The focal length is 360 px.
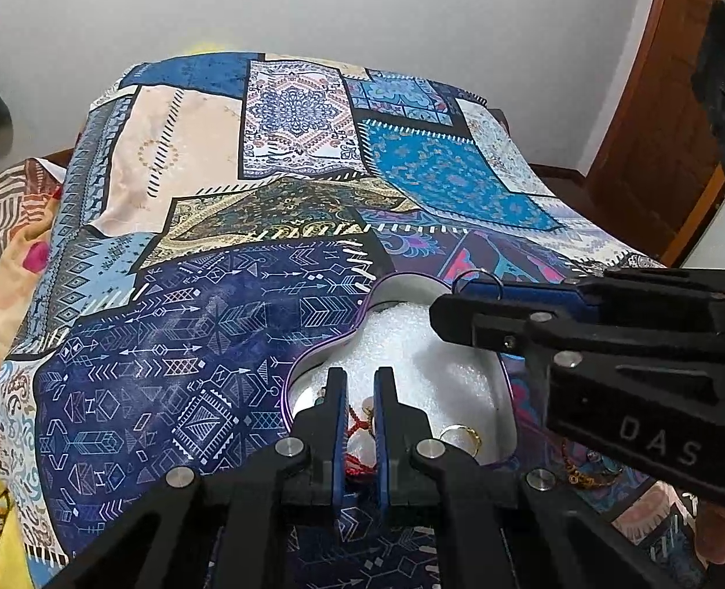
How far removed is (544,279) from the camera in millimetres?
243

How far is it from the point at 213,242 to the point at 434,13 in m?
1.376

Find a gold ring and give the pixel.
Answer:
(459, 433)

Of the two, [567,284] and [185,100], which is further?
[185,100]

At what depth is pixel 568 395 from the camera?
0.068m

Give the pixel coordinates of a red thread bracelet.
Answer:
(356, 429)

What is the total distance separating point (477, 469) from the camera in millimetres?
69

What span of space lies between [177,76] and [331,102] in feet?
0.840

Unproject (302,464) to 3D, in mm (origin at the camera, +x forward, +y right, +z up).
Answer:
(73, -14, -38)

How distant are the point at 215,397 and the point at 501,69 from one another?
1694 mm

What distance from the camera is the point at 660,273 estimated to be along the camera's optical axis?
0.111m

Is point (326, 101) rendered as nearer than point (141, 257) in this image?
No

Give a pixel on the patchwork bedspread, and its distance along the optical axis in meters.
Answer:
(201, 322), 0.167 meters

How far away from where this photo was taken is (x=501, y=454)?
13.3 cm

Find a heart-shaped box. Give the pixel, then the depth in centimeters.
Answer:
(403, 290), 17.1 centimeters

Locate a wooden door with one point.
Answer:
(671, 90)

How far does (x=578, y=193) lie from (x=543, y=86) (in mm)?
738

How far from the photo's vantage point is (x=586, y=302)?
0.364 feet

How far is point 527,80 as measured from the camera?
4.408ft

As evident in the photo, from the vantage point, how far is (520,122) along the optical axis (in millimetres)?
1537

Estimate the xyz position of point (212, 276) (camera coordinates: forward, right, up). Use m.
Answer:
(0.181, -0.081, 0.010)

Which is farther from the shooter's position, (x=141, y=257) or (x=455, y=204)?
(x=455, y=204)
